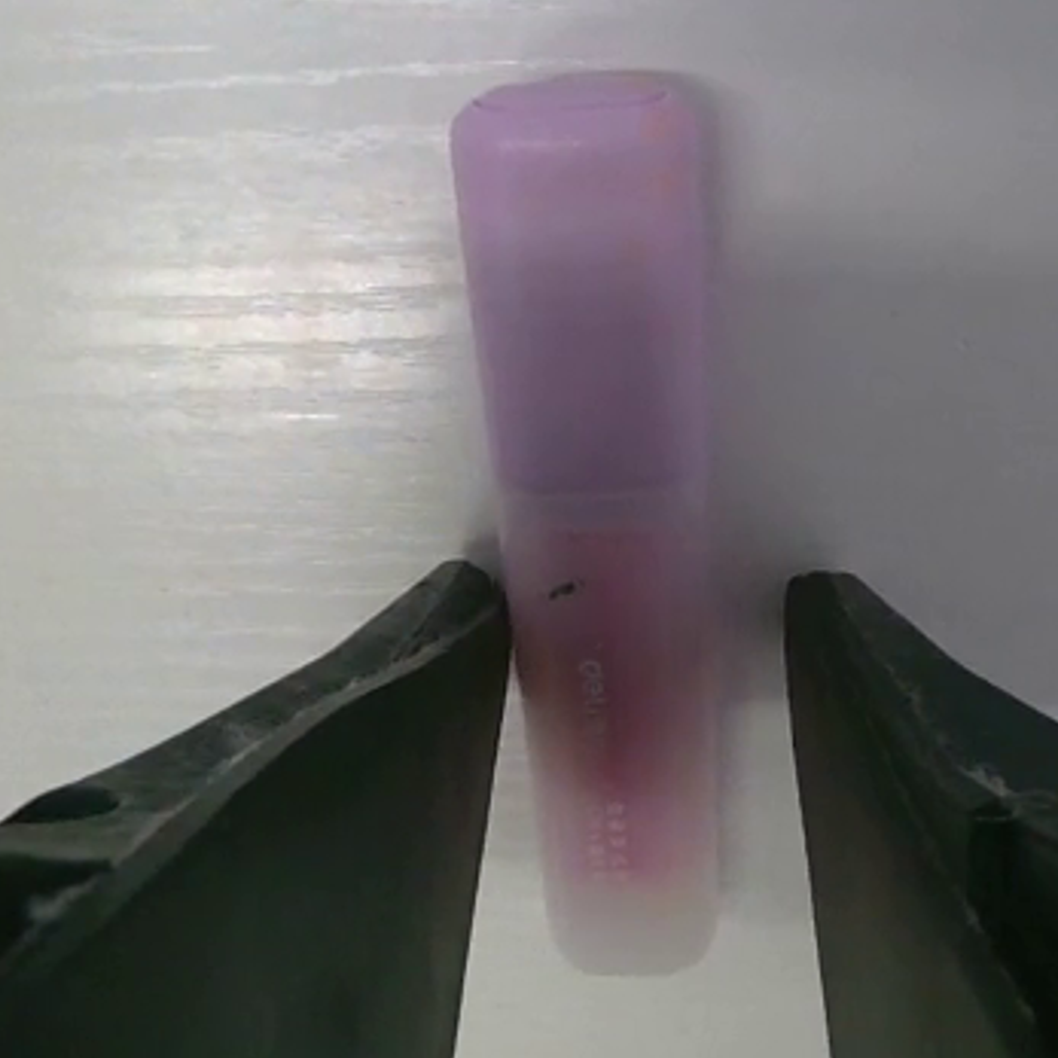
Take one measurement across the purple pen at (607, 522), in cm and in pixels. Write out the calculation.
Real span ≈ 2.2 cm
Edge pixels: (504, 527), (705, 519)
Apparent span = √((705 - 504)² + (527 - 519)²) = 201 px
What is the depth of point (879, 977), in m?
0.082
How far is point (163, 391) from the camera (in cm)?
14.2
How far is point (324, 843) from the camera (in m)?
0.067
